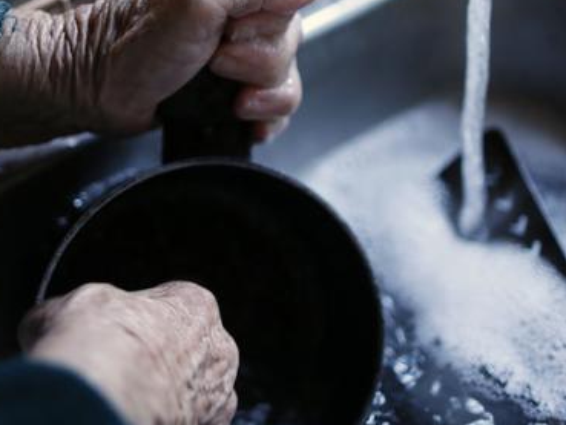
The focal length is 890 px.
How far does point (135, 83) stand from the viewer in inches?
20.9

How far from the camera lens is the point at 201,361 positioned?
0.45 metres

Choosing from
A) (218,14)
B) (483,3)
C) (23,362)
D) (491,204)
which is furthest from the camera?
(491,204)

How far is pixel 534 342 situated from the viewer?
0.63 m

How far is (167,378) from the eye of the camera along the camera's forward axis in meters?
0.40

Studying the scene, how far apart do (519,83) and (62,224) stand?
0.45 metres

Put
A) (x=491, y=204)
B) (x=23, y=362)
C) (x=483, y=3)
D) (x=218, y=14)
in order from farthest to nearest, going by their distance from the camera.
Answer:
(x=491, y=204)
(x=483, y=3)
(x=218, y=14)
(x=23, y=362)

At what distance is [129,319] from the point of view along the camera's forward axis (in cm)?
41

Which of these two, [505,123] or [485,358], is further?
[505,123]

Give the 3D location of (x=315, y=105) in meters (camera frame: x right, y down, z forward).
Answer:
(0.03, -0.09, 0.75)

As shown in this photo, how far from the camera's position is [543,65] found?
2.66 feet

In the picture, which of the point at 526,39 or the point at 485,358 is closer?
the point at 485,358

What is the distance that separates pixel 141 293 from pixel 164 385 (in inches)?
3.3

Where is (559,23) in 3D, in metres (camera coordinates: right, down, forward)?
(0.24, -0.17, 0.78)

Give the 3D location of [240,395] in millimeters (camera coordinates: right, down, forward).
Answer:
(-28, 119, 589)

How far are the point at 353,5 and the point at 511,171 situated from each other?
0.63 feet

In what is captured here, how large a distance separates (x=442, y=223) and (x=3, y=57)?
375mm

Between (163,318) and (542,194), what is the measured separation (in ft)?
1.38

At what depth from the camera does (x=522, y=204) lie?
729 mm

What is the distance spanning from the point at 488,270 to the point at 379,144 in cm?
18

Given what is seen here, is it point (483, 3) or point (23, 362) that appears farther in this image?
point (483, 3)

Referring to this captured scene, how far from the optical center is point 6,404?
0.30 m

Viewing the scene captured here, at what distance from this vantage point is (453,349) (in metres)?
0.63
